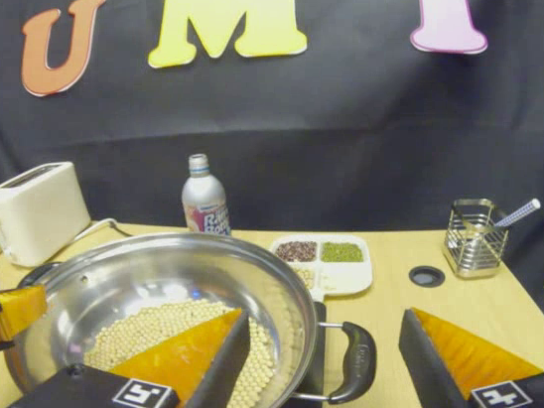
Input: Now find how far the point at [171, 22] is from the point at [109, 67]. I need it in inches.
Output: 7.6 inches.
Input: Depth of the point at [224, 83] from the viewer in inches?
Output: 24.7 inches.
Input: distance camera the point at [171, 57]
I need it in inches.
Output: 24.3 inches.
